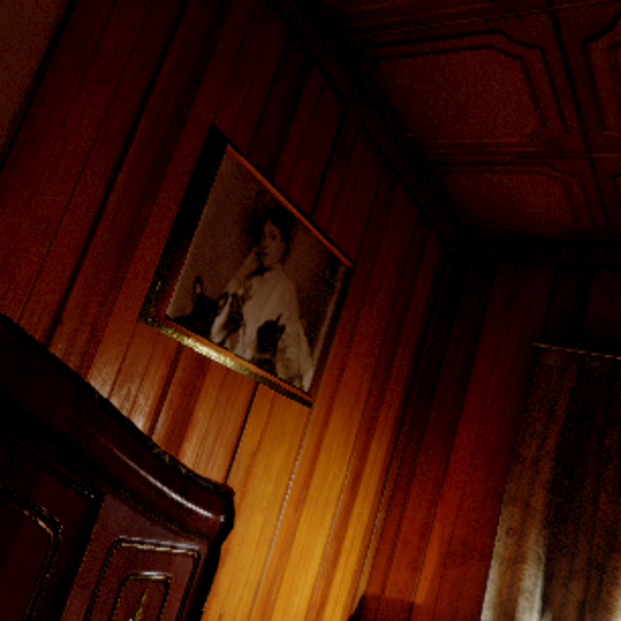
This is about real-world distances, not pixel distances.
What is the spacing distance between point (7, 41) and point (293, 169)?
67.7 inches

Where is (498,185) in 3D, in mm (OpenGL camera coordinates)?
(852, 587, -3143)

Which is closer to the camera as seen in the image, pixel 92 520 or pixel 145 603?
pixel 92 520

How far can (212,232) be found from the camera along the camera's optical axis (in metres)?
1.99

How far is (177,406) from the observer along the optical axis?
1.98 m

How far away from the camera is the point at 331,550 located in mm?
2988

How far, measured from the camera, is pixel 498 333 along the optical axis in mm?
3513

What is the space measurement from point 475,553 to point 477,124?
195 centimetres

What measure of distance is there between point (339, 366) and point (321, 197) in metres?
0.74

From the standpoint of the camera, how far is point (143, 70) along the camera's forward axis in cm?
168

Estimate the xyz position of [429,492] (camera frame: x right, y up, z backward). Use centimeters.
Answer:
(57, -90, -339)

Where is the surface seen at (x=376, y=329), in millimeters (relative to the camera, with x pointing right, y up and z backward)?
(286, -85, -3073)

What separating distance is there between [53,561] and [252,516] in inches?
57.7

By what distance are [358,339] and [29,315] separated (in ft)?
5.56

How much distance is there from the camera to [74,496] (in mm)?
1018

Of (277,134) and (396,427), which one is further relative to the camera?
(396,427)

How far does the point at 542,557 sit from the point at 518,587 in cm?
17

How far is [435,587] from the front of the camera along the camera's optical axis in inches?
127

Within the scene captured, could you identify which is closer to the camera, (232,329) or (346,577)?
(232,329)

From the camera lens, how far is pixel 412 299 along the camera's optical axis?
3379mm

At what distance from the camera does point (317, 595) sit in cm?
293

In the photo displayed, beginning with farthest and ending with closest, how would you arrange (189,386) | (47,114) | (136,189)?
1. (189,386)
2. (136,189)
3. (47,114)

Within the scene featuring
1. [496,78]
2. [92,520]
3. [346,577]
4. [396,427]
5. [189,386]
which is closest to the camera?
[92,520]
